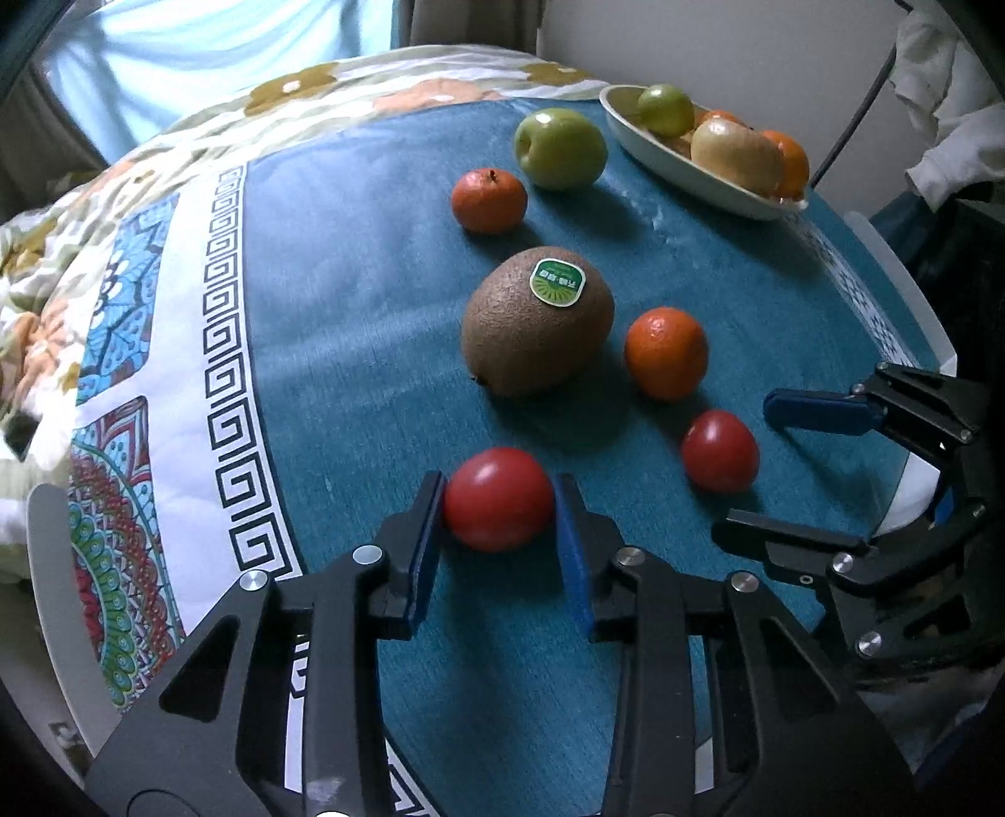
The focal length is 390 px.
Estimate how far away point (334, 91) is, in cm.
66.4
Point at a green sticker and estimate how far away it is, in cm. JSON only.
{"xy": [557, 284], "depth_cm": 12.6}
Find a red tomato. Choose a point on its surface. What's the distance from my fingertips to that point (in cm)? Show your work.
Where the fingertips would meet: at (499, 484), depth ≈ 13.1 cm
Red tomato: at (500, 500), depth ≈ 10.3 cm
Forward = object depth − fingertip depth = 10.3 − 13.1 = -2.8 cm
Right of the fingertips ≈ 0.0 cm
Down from the fingertips ≈ -0.3 cm
Straight-line distance = √(forward² + right² + down²) = √((-2.8)² + 0.0² + (-0.3)²) = 2.8 cm
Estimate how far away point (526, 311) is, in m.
0.123
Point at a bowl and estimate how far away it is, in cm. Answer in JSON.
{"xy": [679, 173], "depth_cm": 21.1}
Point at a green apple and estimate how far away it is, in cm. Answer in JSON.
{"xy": [559, 148], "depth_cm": 17.8}
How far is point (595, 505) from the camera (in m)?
0.129
